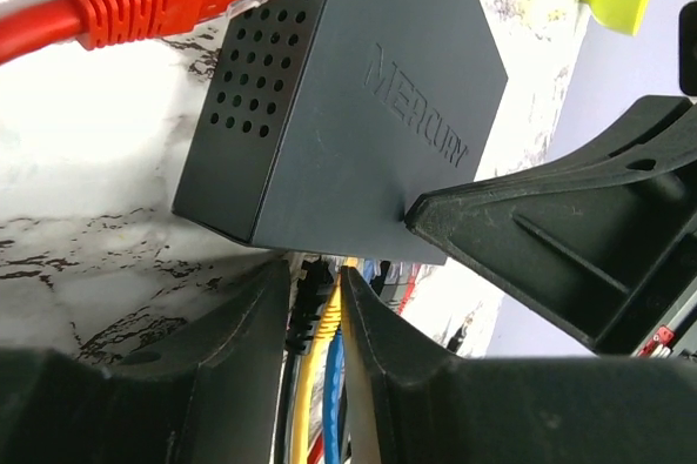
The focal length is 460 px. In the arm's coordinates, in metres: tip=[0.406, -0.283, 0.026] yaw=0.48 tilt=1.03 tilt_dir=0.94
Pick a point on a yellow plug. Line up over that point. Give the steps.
Yellow plug: pixel (328, 324)
Where the gripper would land: (304, 276)
Error right in the image ≈ 0.002 m
Error up in the image ≈ -0.018 m
Image right, in the arm's axes = (cos(yaw), sin(yaw)) = (cos(0.48), sin(0.48)) = (0.887, 0.462)
Image up, in the arm's axes = (-sin(yaw), cos(yaw)) = (-0.462, 0.887)
Move = error right × image right + error up × image up = 0.002 × (0.887, 0.462) + (-0.018) × (-0.462, 0.887) = (0.010, -0.015) m
New position = tip + move = (0.406, -0.283) + (0.010, -0.015) = (0.416, -0.298) m
Distance to move = √(0.010² + (-0.015)²) = 0.018 m
Lined up already (within 0.02 m)? 0.018 < 0.02, so yes
